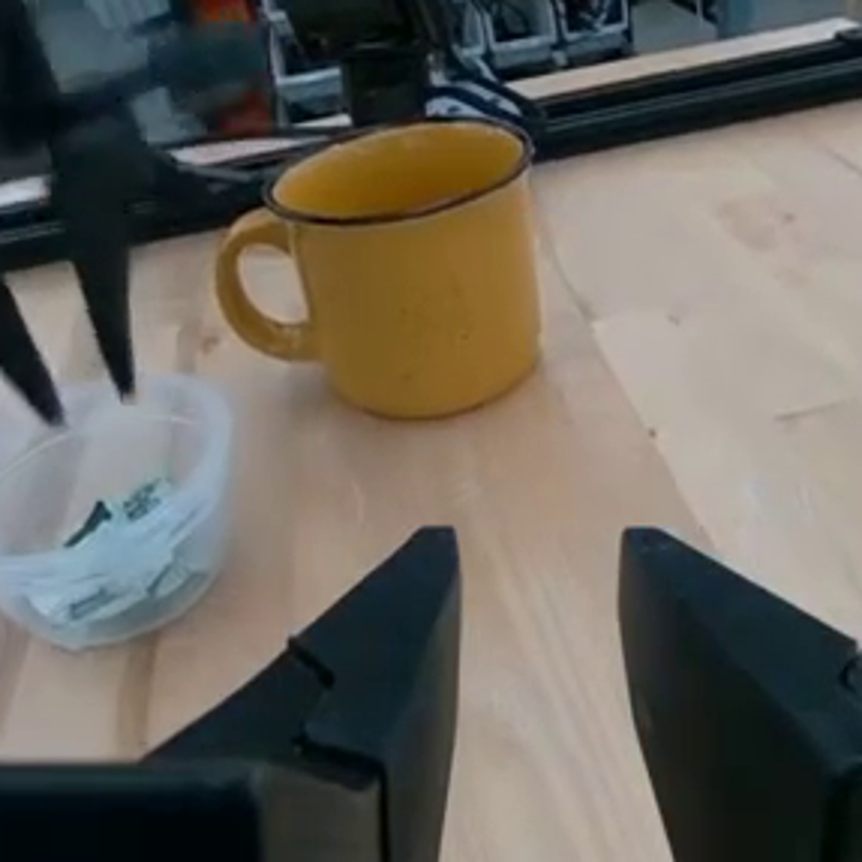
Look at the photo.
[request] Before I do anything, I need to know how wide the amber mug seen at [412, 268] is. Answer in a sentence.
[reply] It's about 13.7 cm across.
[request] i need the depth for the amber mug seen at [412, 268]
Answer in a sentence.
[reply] The amber mug seen at [412, 268] sits about 36.3 cm away.
